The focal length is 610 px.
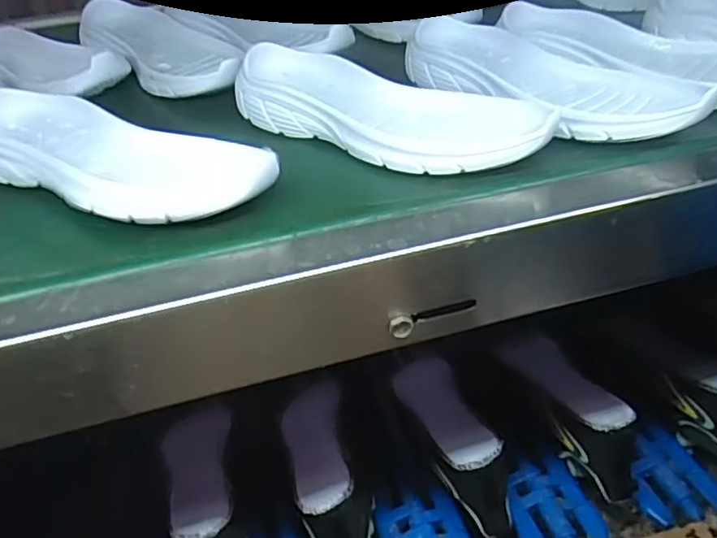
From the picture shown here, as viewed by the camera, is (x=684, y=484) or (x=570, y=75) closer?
(x=570, y=75)

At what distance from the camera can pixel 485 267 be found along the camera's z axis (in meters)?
0.77

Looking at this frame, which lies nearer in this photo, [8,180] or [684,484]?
[8,180]

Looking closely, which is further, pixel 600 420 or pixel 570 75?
pixel 600 420

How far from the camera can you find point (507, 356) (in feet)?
2.53

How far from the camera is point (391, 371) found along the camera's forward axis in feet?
2.54

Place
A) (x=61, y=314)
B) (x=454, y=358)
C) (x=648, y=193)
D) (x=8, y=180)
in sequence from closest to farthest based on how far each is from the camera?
(x=61, y=314) < (x=648, y=193) < (x=8, y=180) < (x=454, y=358)

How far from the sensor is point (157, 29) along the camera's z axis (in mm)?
682

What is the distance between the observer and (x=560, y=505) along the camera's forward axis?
67.5cm

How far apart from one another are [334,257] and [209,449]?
0.39 metres

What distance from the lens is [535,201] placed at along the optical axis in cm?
40.1

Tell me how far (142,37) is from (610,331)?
26.33 inches

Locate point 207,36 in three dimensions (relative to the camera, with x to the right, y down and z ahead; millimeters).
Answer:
(-165, -254, 669)

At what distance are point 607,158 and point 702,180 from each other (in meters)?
0.06

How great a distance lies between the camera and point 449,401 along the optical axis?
0.71m

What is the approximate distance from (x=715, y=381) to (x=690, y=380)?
2.5 cm

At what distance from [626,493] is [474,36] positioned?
0.49 metres

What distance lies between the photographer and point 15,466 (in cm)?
78.0

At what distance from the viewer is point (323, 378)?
753 millimetres

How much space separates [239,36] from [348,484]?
485 mm

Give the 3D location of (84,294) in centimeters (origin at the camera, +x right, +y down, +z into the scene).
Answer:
(-16.1, 1.5, 35.9)

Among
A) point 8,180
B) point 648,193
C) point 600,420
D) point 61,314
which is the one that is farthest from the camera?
point 600,420

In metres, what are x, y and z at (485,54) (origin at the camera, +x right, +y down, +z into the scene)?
(0.117, -0.198, 0.561)
